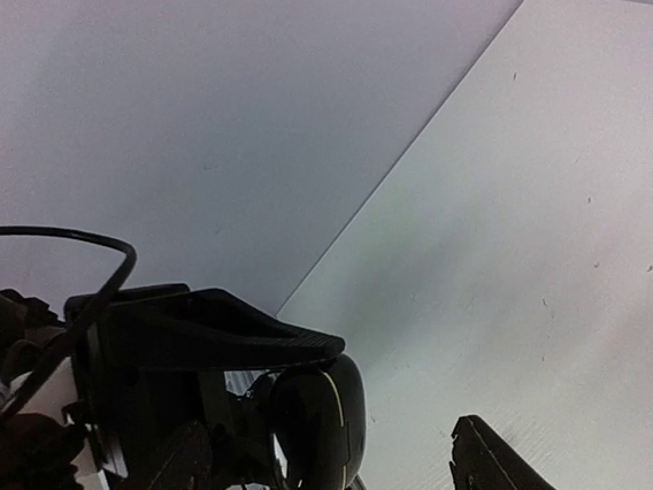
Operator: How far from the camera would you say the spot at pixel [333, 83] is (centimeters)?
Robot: 48.9
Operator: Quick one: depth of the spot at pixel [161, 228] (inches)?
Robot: 19.4
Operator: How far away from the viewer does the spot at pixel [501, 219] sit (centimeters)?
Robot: 41.1
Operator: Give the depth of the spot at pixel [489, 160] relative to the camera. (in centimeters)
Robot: 45.7
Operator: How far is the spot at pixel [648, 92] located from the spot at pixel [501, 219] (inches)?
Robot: 9.4
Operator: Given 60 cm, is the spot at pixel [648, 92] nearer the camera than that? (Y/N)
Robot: Y
